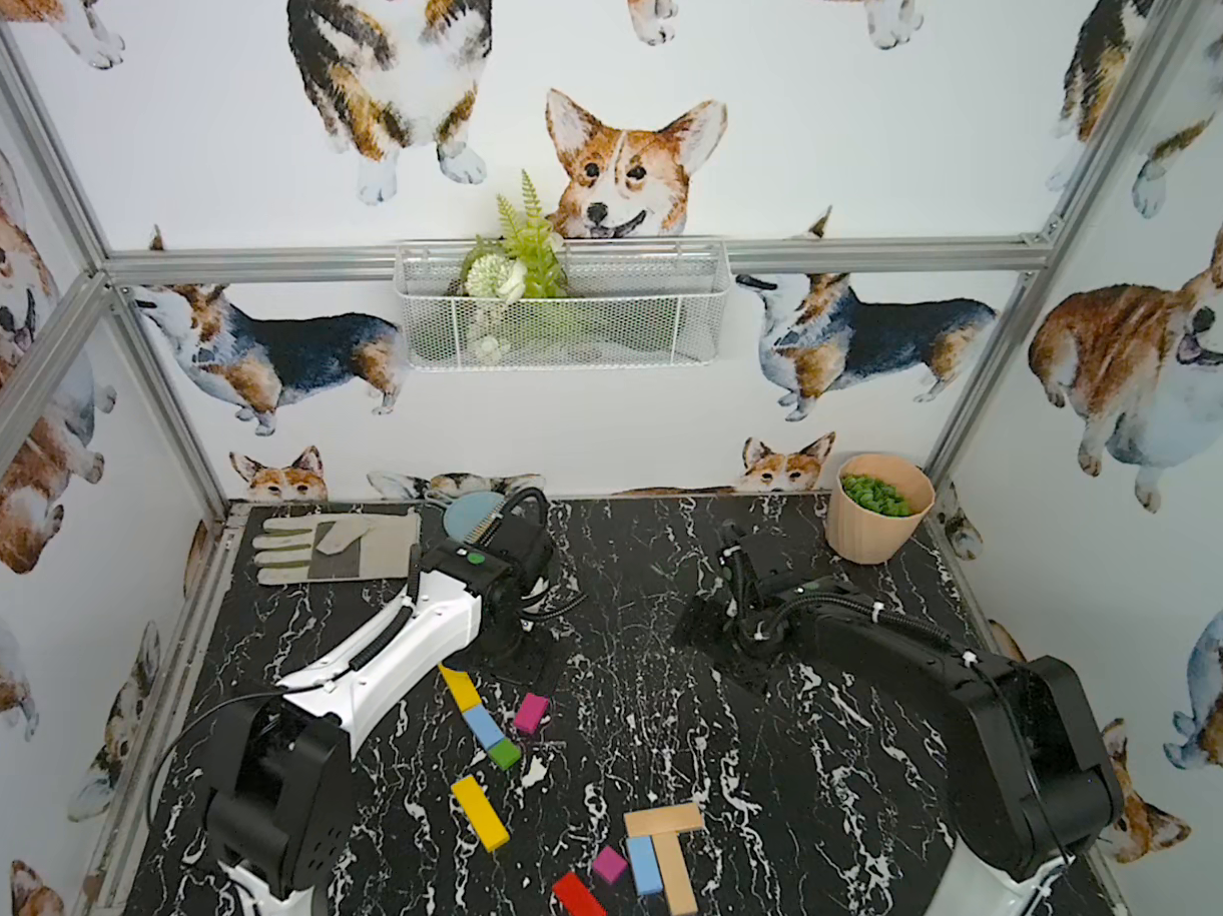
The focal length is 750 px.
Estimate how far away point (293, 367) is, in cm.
108.1
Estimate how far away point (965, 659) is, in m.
0.548
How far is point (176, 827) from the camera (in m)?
0.901
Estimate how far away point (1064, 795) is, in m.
0.504
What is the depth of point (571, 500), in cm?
123.6
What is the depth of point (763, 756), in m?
0.953
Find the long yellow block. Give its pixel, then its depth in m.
(486, 823), 0.892 m
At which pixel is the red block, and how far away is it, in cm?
(582, 904), 83.4 cm
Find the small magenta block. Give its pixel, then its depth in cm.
(610, 864), 86.1 cm
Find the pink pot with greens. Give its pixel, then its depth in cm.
(877, 503), 107.4 cm
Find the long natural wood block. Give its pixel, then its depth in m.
(658, 821), 0.907 m
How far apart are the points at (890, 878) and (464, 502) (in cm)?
80.6
